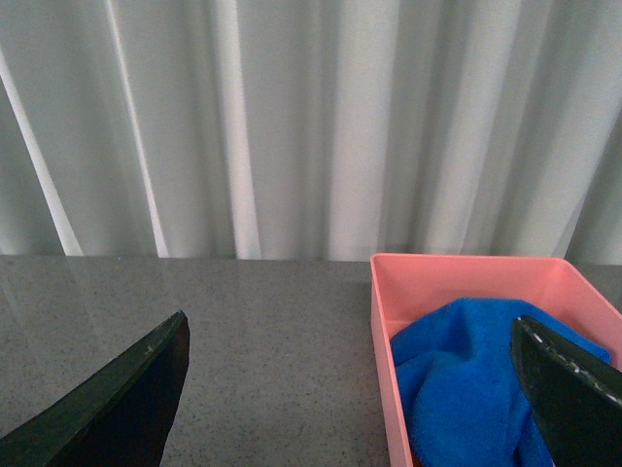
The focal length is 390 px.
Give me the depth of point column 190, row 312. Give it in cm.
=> That's 55.8cm.
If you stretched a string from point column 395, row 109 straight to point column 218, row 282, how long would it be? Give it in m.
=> Looks like 0.379m.
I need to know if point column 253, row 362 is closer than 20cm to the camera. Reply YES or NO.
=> NO
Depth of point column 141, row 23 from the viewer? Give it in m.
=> The depth is 0.489m.
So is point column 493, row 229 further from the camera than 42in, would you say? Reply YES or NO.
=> NO
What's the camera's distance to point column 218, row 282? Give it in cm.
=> Close to 62.5cm.
